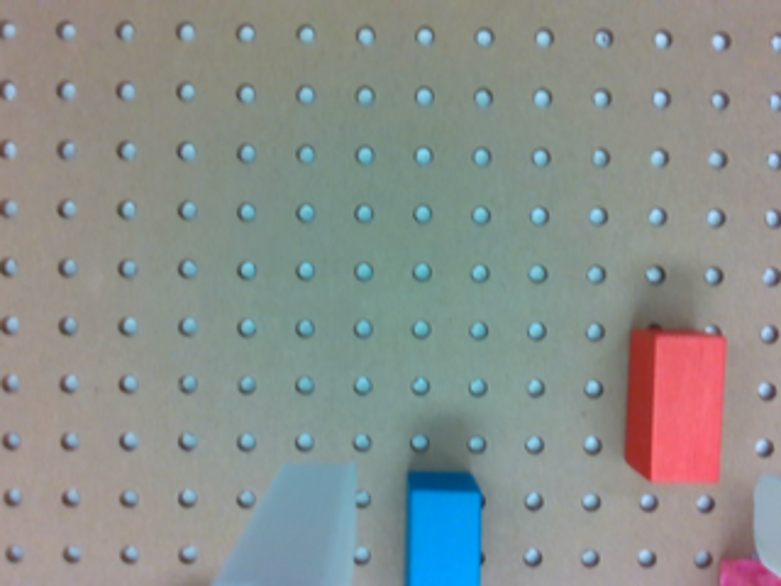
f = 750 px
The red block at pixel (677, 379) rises 30 millimetres from the table.
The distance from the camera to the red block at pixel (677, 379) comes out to 299 millimetres.
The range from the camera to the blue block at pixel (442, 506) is 301 millimetres.
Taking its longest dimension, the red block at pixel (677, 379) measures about 60 millimetres.
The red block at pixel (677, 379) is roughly 37 millimetres across.
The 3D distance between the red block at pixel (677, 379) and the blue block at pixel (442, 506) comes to 106 millimetres.
